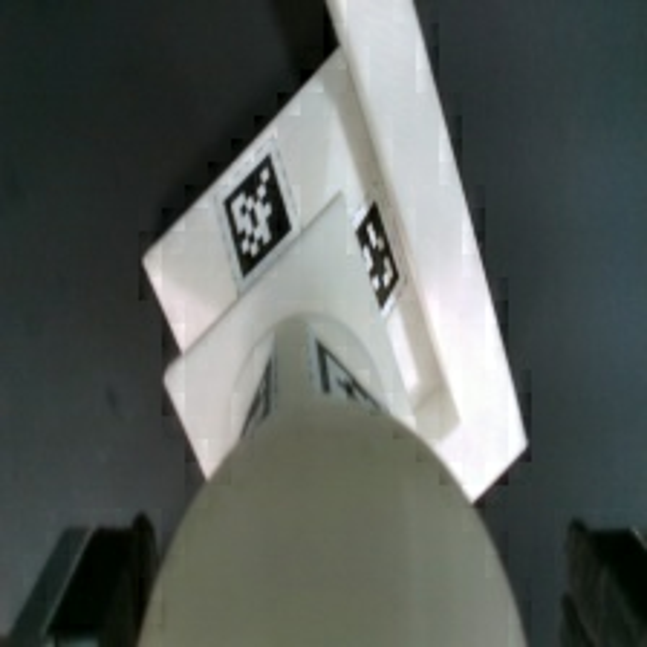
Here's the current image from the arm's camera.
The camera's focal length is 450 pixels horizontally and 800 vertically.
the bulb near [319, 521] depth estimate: 64 millimeters.
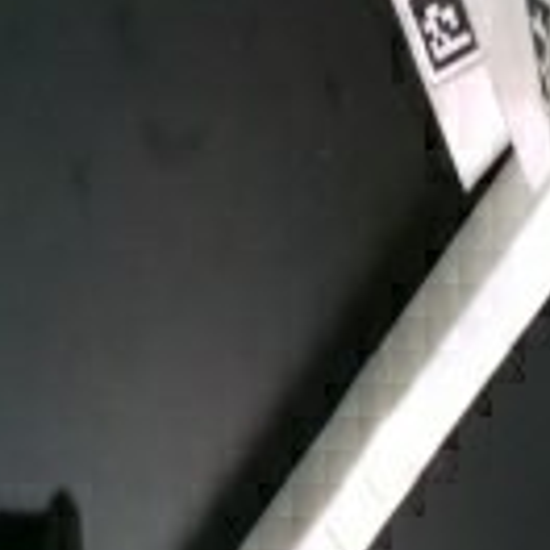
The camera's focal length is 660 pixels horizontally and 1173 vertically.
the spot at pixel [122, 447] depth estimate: 289 millimeters.
